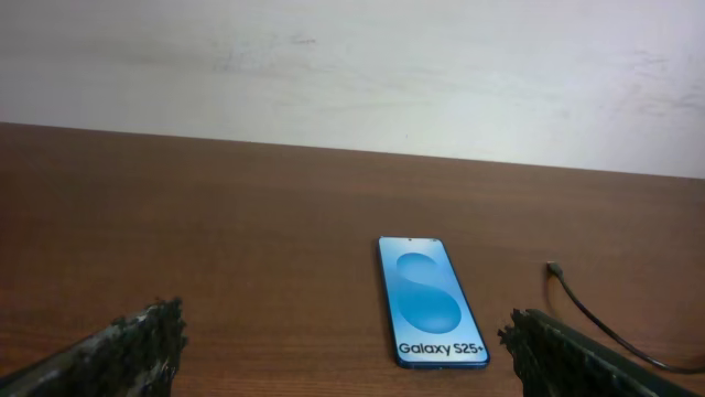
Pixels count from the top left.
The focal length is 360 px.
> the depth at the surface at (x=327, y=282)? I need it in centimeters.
~34.4 cm
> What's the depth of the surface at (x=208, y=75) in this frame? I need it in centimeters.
~56.0 cm
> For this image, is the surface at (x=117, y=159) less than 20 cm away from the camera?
no
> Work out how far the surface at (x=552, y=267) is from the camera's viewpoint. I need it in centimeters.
~39.9 cm
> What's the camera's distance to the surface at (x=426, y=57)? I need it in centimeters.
~55.6 cm
